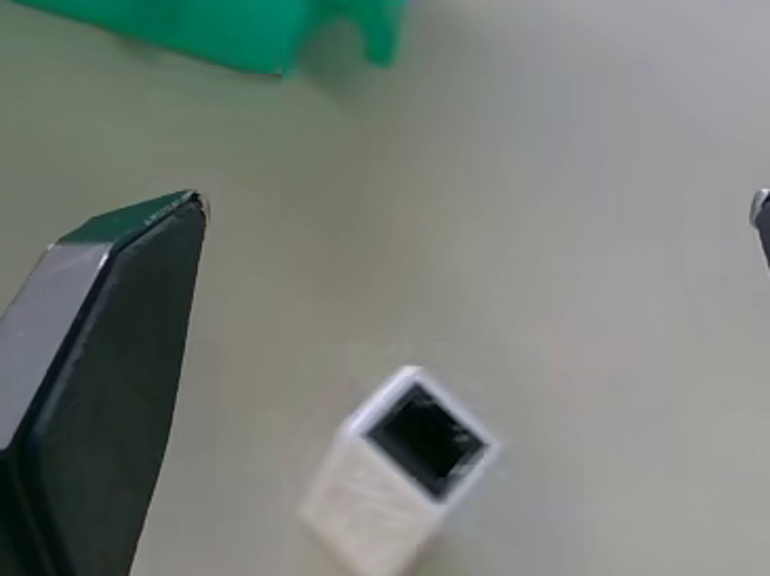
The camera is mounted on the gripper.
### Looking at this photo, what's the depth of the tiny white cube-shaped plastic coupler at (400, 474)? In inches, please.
4.8 inches

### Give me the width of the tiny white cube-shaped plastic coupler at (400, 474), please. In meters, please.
0.020 meters

